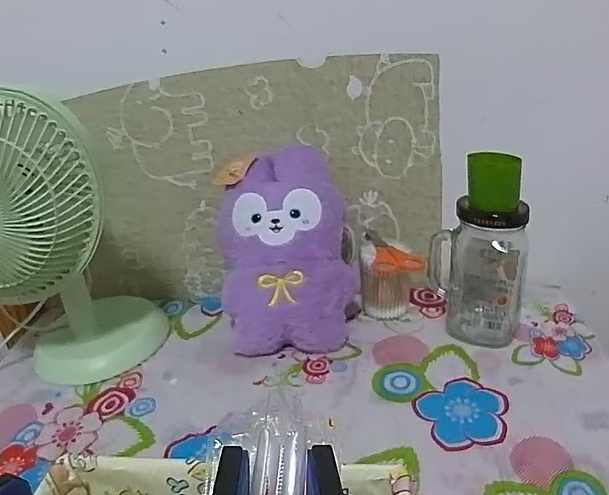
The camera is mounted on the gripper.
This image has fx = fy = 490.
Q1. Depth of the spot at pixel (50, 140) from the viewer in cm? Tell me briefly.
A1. Roughly 35 cm.

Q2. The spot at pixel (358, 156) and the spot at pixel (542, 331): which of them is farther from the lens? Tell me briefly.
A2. The spot at pixel (358, 156), by depth.

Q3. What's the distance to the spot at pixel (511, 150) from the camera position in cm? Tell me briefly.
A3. Looks like 54 cm.

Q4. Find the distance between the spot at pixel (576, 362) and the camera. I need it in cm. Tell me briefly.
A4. Roughly 43 cm.

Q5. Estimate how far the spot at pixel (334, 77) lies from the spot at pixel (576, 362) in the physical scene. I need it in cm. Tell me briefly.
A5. 39 cm

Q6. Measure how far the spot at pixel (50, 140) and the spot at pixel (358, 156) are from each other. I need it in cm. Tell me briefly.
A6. About 33 cm.

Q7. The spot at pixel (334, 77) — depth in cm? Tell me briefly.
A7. The depth is 52 cm.

